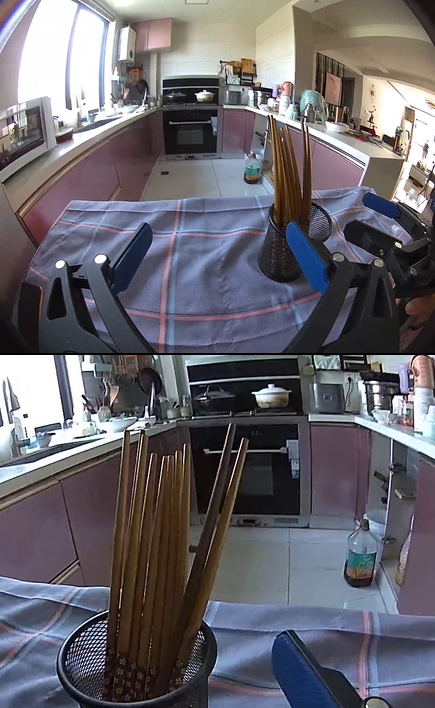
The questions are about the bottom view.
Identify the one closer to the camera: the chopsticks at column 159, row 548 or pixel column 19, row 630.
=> chopsticks at column 159, row 548
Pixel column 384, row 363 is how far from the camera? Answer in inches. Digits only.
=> 79.1
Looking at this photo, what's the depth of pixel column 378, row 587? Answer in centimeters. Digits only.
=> 163.3
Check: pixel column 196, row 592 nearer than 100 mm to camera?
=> no
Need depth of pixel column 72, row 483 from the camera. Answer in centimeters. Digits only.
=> 110.0
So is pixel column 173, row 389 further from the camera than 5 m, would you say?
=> no
